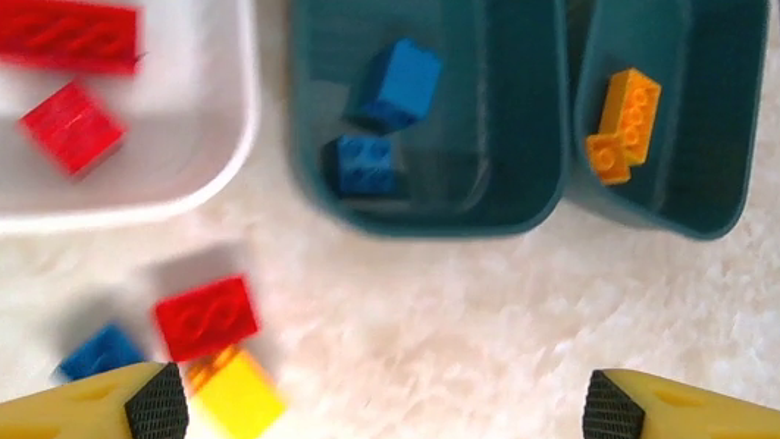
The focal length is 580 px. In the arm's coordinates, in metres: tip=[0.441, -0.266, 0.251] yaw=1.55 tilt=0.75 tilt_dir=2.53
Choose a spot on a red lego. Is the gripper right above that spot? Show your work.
Red lego: at (40, 31)
Where the gripper would land: (185, 309)
Offset right in the picture ≈ -0.072 m
Offset up in the picture ≈ 0.129 m
Picture right, in the arm's axes = (cos(yaw), sin(yaw)) = (cos(1.55), sin(1.55)) = (0.021, 1.000)
Picture up, in the arm's axes = (-sin(yaw), cos(yaw)) = (-1.000, 0.021)
Move = offset right * picture right + offset up * picture up = -0.072 * (0.021, 1.000) + 0.129 * (-1.000, 0.021) = (-0.131, -0.069) m
Goal = tip + move = (0.441, -0.266) + (-0.131, -0.069) = (0.310, -0.335) m
Length of the move = sqrt((-0.131)^2 + (-0.069)^2) = 0.148 m
Lined up (within 0.02 m)? 0.148 >= 0.02, so no
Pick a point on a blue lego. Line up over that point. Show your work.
Blue lego: at (398, 90)
Where the gripper would land: (185, 309)
Offset right in the picture ≈ 0.109 m
Offset up in the picture ≈ 0.121 m
Picture right, in the arm's axes = (cos(yaw), sin(yaw)) = (cos(1.55), sin(1.55)) = (0.021, 1.000)
Picture up, in the arm's axes = (-sin(yaw), cos(yaw)) = (-1.000, 0.021)
Move = offset right * picture right + offset up * picture up = 0.109 * (0.021, 1.000) + 0.121 * (-1.000, 0.021) = (-0.119, 0.112) m
Goal = tip + move = (0.441, -0.266) + (-0.119, 0.112) = (0.322, -0.154) m
Length of the move = sqrt((-0.119)^2 + 0.112^2) = 0.163 m
Lined up to begin with (within 0.02 m)? 0.163 >= 0.02, so no
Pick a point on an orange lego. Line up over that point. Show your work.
Orange lego: at (630, 106)
Where the gripper would land: (185, 309)
Offset right in the picture ≈ 0.307 m
Offset up in the picture ≈ 0.139 m
Picture right, in the arm's axes = (cos(yaw), sin(yaw)) = (cos(1.55), sin(1.55)) = (0.021, 1.000)
Picture up, in the arm's axes = (-sin(yaw), cos(yaw)) = (-1.000, 0.021)
Move = offset right * picture right + offset up * picture up = 0.307 * (0.021, 1.000) + 0.139 * (-1.000, 0.021) = (-0.133, 0.310) m
Goal = tip + move = (0.441, -0.266) + (-0.133, 0.310) = (0.308, 0.044) m
Length of the move = sqrt((-0.133)^2 + 0.310^2) = 0.337 m
Lined up to begin with (within 0.02 m)? 0.337 >= 0.02, so no
